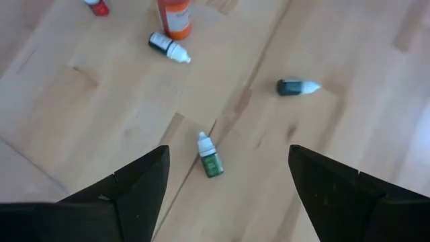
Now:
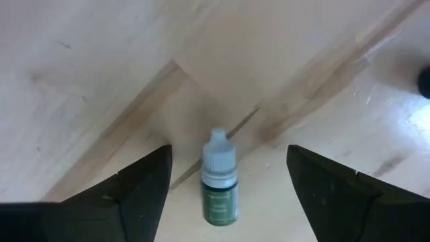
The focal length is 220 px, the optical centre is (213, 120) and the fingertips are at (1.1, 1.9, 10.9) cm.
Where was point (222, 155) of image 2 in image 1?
[205, 140]
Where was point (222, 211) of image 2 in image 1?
[213, 166]
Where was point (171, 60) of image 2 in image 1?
[176, 112]
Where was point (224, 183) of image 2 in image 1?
[209, 152]
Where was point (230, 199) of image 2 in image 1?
[214, 159]
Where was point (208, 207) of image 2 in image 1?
[206, 167]
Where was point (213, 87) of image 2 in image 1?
[195, 117]
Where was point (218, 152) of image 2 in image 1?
[202, 139]
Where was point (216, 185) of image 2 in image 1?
[206, 154]
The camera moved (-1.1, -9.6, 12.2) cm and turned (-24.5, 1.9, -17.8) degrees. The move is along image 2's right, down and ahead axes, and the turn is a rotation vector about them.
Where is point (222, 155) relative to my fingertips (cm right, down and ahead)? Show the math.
In image 1: (205, 140)
Lens distortion: small
Corrected for the turn = (205, 140) rotated by (24.5, -1.9, 17.8) degrees = (206, 40)
Parallax in y = 40 - 155 = -115 px
Pixels from centre = 40 - 120 = -80 px
Depth = (focal length · move down - pixels from centre · move ahead) / parallax = (220 · (-9.6) - (-80) · 12.2) / (-115) = (-2112 - (-976)) / (-115) = -1136 / (-115) = 9.9 cm
Right of the camera = (x - centre x) · depth / focal length = (222 - 213) · 9.9 / 220 = 0.4 cm
Down from the camera = (y - centre y) · depth / focal length = (155 - 120) · 9.9 / 220 = 1.6 cm
Offset = (right, down, depth) - fingertips = (0.4, 1.6, 9.9) - (1.1, 1.9, 10.9) = (-0.7, -0.3, -1.0) cm
Between the fingers? yes
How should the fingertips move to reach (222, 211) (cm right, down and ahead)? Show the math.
In image 1: (213, 166)
Lens distortion: small
Corrected for the turn = (213, 166) rotated by (24.5, -1.9, 17.8) degrees = (206, 69)
Parallax in y = 69 - 211 = -142 px
Pixels from centre = 69 - 120 = -51 px
Depth = (focal length · move down - pixels from centre · move ahead) / parallax = (220 · (-9.6) - (-51) · 12.2) / (-142) = (-2112 - (-622.2)) / (-142) = -1489.8 / (-142) = 10.5 cm
Right of the camera = (x - centre x) · depth / focal length = (222 - 213) · 10.5 / 220 = 0.4 cm
Down from the camera = (y - centre y) · depth / focal length = (211 - 120) · 10.5 / 220 = 4.3 cm
Offset = (right, down, depth) - fingertips = (0.4, 4.3, 10.5) - (1.1, 1.9, 10.9) = (-0.7, 2.4, -0.4) cm
Between the fingers? no
